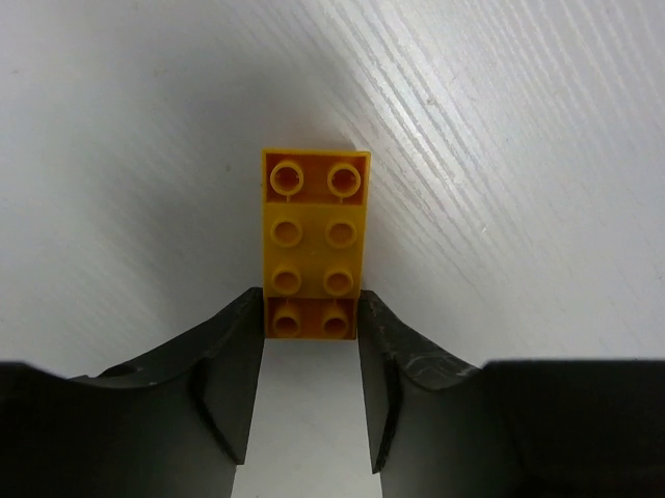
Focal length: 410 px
A grasp on the yellow lego located at 315,189 requires a jaw opening of about 31 millimetres.
In this image, the depth of the yellow lego located at 315,189 is roughly 123 millimetres.
Measured end to end, the yellow lego located at 315,189 is approximately 62 millimetres.
